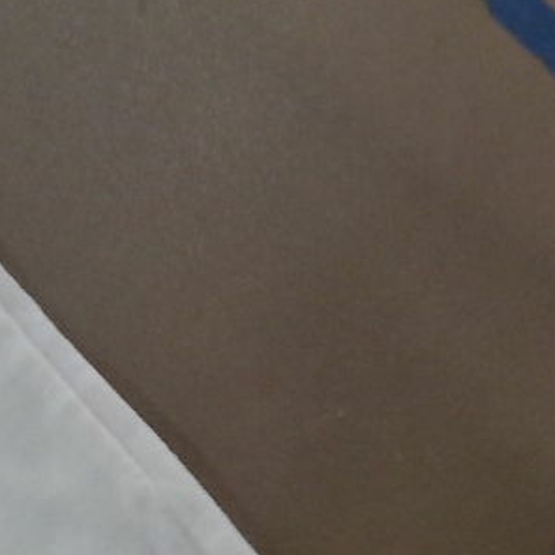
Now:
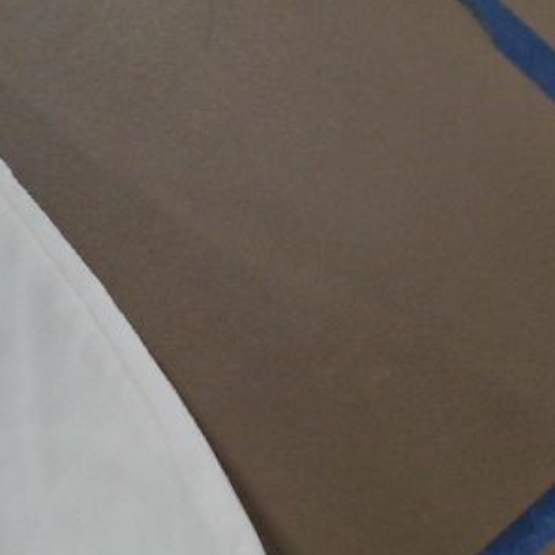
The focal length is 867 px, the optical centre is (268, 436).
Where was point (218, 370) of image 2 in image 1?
[132, 399]
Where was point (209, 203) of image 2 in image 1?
[133, 193]
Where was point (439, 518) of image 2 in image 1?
out of view
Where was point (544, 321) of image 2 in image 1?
[542, 356]
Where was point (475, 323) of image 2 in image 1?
[454, 354]
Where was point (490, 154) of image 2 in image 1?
[481, 145]
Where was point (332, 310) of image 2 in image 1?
[277, 330]
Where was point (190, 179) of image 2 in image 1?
[112, 163]
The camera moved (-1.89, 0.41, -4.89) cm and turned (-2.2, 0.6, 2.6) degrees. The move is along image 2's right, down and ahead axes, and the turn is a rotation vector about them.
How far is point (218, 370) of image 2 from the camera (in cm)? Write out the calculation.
Same point in image 1: (132, 399)
Lens distortion: small
Without the rotation = (132, 399) rotated by (2.2, -0.6, -2.6) degrees = (120, 372)
Disparity in x = 120 − 218 = -98 px
Pixels from centre = 120 − 268 = -148 px
Depth = (focal length × move right − pixels from centre × move ahead) / disparity = (867 × (-1.89) − (-148) × (-4.89)) / (-98) = (-1638.63 − 723.72) / (-98) = -2362.35 / (-98) = 24.1 cm
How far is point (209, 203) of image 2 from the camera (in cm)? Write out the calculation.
Same point in image 1: (133, 193)
Lens distortion: small
Without the rotation = (133, 193) rotated by (2.2, -0.6, -2.6) degrees = (110, 163)
Disparity in x = 110 − 209 = -99 px
Pixels from centre = 110 − 268 = -158 px
Depth = (focal length × move right − pixels from centre × move ahead) / disparity = (867 × (-1.89) − (-158) × (-4.89)) / (-99) = (-1638.63 − 772.62) / (-99) = -2411.25 / (-99) = 24.4 cm
